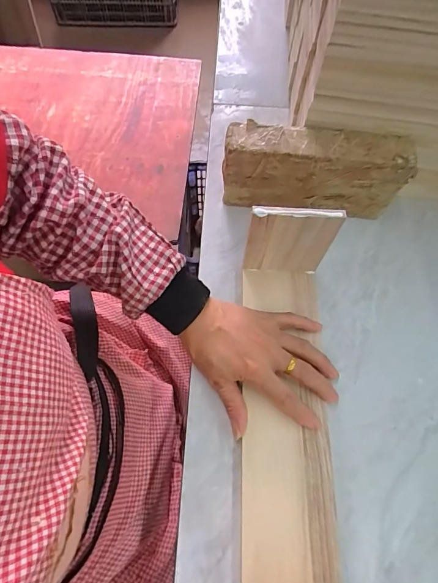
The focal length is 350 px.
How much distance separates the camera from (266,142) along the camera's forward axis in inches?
15.10

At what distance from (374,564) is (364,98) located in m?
0.43

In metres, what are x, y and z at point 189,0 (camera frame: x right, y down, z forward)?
(-0.145, -1.428, 1.739)

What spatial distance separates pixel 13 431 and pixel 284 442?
0.842ft

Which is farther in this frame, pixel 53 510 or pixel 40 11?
pixel 40 11

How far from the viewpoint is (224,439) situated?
35.5 centimetres

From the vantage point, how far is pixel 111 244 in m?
0.31

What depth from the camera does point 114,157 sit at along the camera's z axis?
0.83m

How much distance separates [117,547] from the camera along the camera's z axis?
1.103ft

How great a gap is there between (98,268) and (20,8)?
1.97 metres

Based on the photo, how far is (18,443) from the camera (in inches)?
6.46

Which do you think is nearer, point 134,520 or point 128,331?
point 134,520

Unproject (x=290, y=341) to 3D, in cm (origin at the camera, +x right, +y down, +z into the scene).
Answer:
(7.3, 5.1, 36.3)

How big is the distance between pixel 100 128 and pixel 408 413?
857 mm

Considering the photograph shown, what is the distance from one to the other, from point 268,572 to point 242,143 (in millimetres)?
415

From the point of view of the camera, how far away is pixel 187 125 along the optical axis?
862 millimetres

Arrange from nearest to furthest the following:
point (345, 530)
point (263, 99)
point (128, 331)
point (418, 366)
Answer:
point (345, 530)
point (418, 366)
point (128, 331)
point (263, 99)

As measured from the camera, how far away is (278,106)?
21.73 inches

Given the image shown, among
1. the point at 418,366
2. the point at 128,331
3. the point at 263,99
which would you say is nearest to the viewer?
the point at 418,366

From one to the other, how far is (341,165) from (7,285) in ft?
1.12

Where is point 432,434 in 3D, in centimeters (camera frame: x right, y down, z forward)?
(21.7, 14.6, 36.1)

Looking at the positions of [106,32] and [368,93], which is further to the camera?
[106,32]

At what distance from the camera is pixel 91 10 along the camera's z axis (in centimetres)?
162.3
